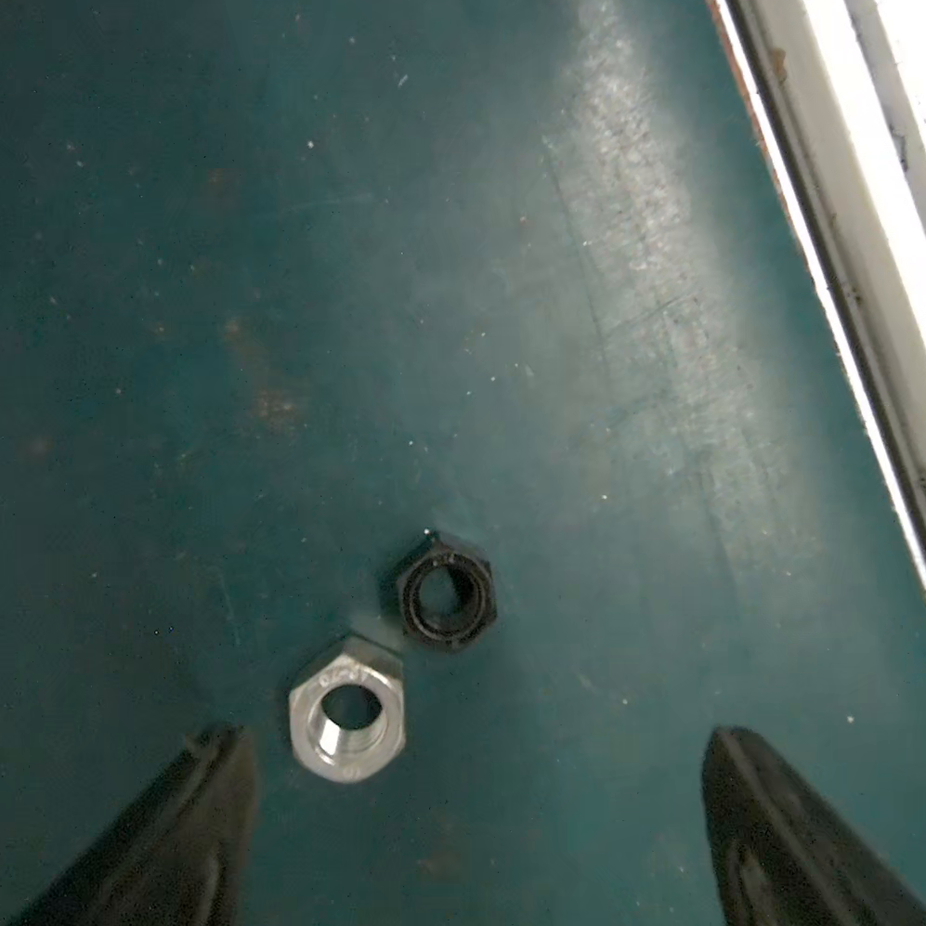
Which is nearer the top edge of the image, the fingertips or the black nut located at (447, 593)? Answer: the black nut located at (447, 593)
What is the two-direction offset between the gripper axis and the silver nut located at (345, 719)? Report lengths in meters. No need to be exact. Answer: left 0.03 m, down 0.03 m
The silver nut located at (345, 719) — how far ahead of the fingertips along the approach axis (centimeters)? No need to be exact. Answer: 3 cm
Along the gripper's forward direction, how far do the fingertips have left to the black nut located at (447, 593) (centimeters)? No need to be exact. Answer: 5 cm
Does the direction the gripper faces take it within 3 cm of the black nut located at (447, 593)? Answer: yep
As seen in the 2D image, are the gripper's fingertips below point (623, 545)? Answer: yep
